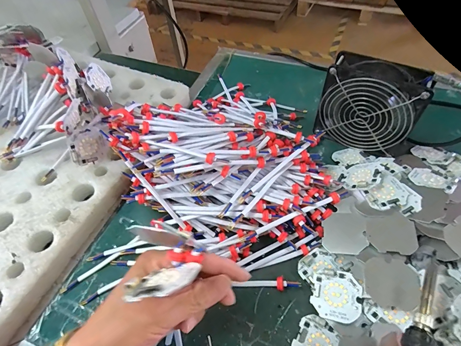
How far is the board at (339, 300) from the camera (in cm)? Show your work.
Edges: (338, 270), (338, 322)
True size ~ 5.2 cm
Apparent size = 322 - 270 = 52 px
Focal length ~ 280 px
Distance from the camera = focal length * true size / apparent size = 280 * 5.2 / 52 = 28.0 cm
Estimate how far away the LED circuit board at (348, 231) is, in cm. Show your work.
Edges: (321, 242), (369, 242)
True size ~ 5.3 cm
Apparent size = 369 - 321 = 48 px
Distance from the camera = focal length * true size / apparent size = 280 * 5.3 / 48 = 30.9 cm
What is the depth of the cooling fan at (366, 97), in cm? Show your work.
Edges: (325, 78), (429, 103)
True size ~ 14.5 cm
Apparent size = sqrt((429 - 325)**2 + (103 - 78)**2) = 107 px
Distance from the camera = focal length * true size / apparent size = 280 * 14.5 / 107 = 37.9 cm
